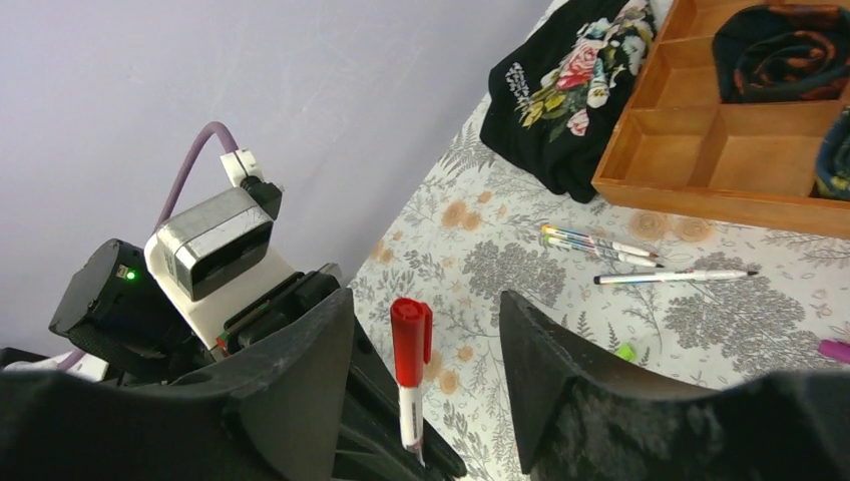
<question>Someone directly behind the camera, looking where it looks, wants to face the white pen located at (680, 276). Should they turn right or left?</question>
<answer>right</answer>
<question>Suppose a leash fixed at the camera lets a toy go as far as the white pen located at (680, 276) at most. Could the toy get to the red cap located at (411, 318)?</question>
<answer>yes</answer>
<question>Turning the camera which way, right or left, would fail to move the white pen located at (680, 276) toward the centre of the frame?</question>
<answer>left</answer>
